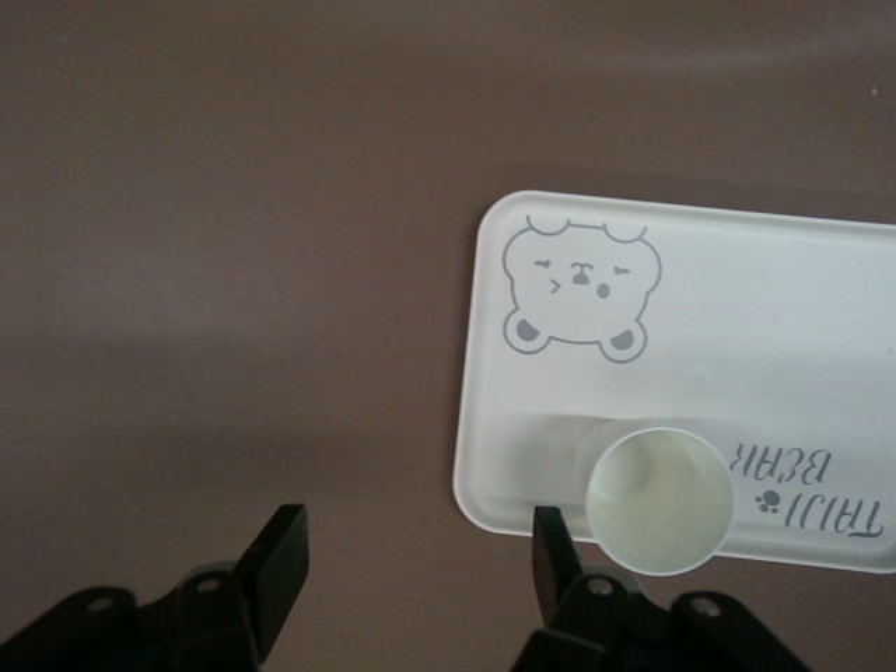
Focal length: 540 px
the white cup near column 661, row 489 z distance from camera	14 in
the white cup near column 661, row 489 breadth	4 in
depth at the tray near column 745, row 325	14 in
